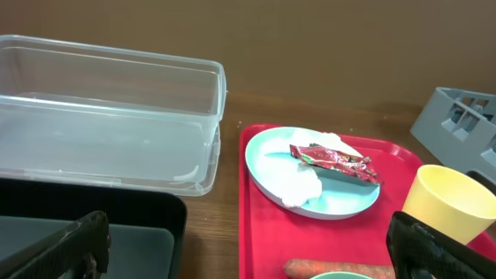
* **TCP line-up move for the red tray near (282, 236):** right by 3.5 centimetres / down by 16.9 centimetres
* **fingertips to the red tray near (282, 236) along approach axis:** 15.2 centimetres
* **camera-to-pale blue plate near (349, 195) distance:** 37.3 centimetres
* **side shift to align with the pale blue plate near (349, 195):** right by 12.9 centimetres
